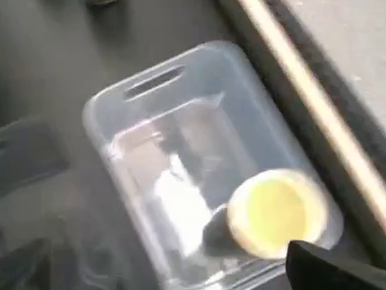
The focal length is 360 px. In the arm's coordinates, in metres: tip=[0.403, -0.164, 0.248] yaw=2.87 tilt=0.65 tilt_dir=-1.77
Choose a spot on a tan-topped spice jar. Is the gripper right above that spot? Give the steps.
Tan-topped spice jar: pixel (273, 212)
Going straight down, the gripper lands at: (165, 286)
Offset right in the picture ≈ 0.067 m
Offset up in the picture ≈ 0.042 m
Picture right, in the arm's axes = (cos(yaw), sin(yaw)) = (cos(2.87), sin(2.87)) = (-0.963, 0.268)
Picture up, in the arm's axes = (-sin(yaw), cos(yaw)) = (-0.268, -0.963)
Move = offset right · picture right + offset up · picture up = 0.067 · (-0.963, 0.268) + 0.042 · (-0.268, -0.963) = (-0.076, -0.022) m
Target = tip + move = (0.403, -0.164) + (-0.076, -0.022) = (0.327, -0.186) m
Distance to move = √((-0.076)² + (-0.022)²) = 0.079 m
Lined up (within 0.02 m)? 0.079 ≥ 0.02, so no
